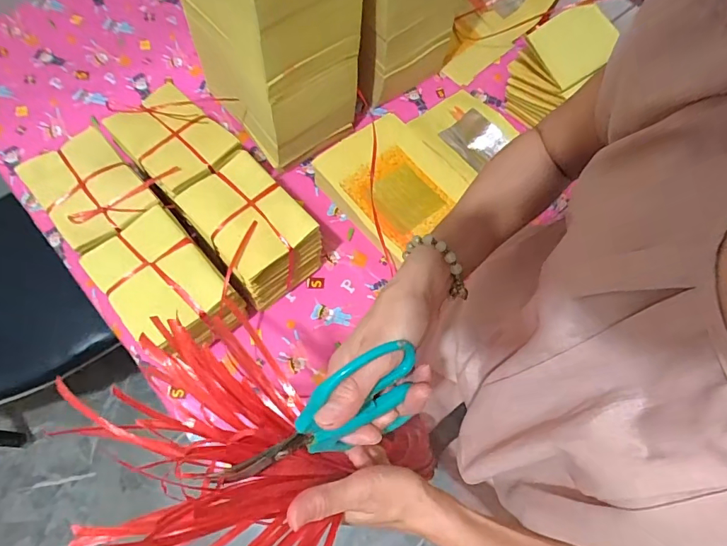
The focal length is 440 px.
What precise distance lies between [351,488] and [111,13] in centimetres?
102.6

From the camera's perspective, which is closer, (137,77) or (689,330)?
(689,330)

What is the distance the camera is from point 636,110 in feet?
0.774

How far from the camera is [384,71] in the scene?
0.710m

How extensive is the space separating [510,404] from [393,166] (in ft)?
1.529

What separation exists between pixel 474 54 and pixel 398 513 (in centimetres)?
79.6

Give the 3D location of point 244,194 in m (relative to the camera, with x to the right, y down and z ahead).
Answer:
(-0.163, -0.108, 0.595)

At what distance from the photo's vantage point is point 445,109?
77.4 cm

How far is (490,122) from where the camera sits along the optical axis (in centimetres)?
76.8

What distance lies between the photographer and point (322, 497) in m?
0.289

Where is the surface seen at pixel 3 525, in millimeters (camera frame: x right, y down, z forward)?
(-964, 676, 1165)

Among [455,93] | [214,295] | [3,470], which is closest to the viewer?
[214,295]

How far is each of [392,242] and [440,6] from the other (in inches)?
15.66

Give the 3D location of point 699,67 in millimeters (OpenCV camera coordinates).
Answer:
(154, -94, 199)

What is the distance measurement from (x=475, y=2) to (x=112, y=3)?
74.3 centimetres

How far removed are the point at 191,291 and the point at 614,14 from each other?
81.0 cm

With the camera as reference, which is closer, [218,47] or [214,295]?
[214,295]

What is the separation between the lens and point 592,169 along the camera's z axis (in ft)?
0.881

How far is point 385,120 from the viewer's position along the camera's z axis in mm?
711

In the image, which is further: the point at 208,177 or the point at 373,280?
the point at 373,280

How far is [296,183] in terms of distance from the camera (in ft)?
2.427

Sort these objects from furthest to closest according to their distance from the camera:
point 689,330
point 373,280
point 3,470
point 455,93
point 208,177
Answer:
point 3,470
point 455,93
point 373,280
point 208,177
point 689,330

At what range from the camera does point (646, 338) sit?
21.2cm
